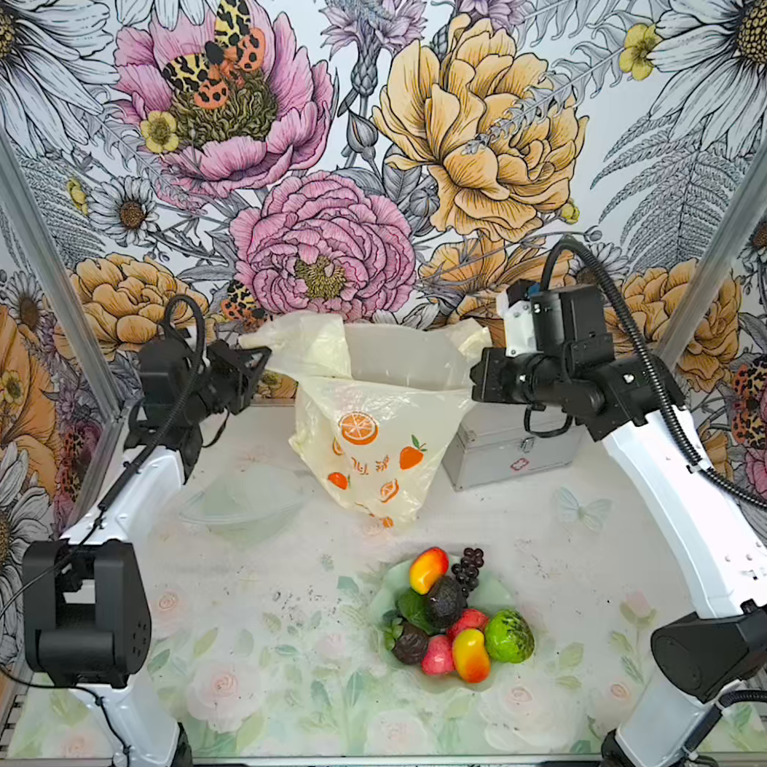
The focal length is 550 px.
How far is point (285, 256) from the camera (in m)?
1.025
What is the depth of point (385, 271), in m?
1.047
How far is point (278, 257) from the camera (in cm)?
102.9
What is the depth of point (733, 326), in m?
0.992
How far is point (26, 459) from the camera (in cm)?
96.0
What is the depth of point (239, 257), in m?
1.022
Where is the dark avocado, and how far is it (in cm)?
(448, 598), 83.0 cm
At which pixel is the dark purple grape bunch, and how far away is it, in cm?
(466, 572), 90.3 cm
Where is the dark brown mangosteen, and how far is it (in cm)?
(411, 646), 80.8 cm
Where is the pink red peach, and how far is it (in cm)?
(438, 659), 81.4 cm
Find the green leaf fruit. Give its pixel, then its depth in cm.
(413, 606), 86.4 cm
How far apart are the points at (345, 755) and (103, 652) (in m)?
0.444
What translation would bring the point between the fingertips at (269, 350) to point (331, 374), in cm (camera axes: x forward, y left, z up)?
-1.2, -9.7, -3.8
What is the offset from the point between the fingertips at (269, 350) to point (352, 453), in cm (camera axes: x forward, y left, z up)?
-3.3, -12.9, -16.0
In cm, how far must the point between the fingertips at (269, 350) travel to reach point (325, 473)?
21.5
